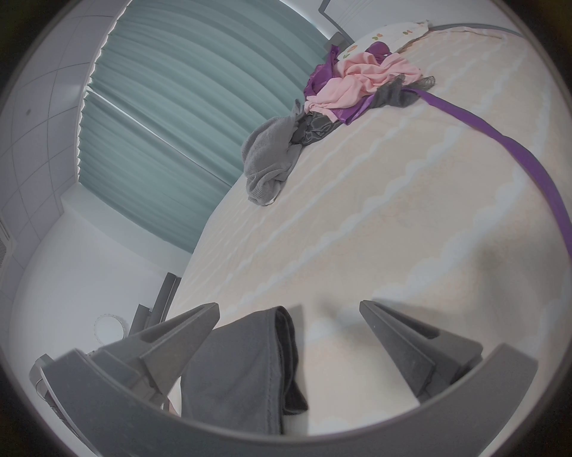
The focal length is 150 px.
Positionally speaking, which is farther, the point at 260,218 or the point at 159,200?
the point at 159,200

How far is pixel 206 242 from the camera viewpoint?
2.540 ft

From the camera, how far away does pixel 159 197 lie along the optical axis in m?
1.658

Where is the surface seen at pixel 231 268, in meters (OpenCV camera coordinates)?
(-0.118, 0.086, 0.317)

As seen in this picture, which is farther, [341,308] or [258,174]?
[258,174]

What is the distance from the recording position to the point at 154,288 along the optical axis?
1.860m

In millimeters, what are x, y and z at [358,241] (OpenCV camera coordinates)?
(63, 11, 124)

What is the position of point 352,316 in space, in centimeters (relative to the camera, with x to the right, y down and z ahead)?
(4.8, 6.3, 9.6)

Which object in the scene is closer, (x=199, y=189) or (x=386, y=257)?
(x=386, y=257)

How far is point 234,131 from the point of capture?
1265mm

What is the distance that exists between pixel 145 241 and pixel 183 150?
1.648 meters

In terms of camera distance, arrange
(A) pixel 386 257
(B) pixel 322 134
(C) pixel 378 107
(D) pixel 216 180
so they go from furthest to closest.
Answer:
(D) pixel 216 180
(B) pixel 322 134
(C) pixel 378 107
(A) pixel 386 257

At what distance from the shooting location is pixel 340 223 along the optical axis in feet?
0.499

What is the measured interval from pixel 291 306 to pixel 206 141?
167.5cm

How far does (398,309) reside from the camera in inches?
2.97

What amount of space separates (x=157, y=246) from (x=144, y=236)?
0.849ft

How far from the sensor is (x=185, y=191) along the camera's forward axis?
164.9 centimetres

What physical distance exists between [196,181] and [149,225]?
4.250 ft

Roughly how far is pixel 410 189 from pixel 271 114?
58.21 inches

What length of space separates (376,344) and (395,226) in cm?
8.4

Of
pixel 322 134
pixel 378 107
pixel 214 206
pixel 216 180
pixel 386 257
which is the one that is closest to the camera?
pixel 386 257

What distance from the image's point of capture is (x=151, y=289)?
1817mm

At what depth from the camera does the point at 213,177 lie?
5.150ft
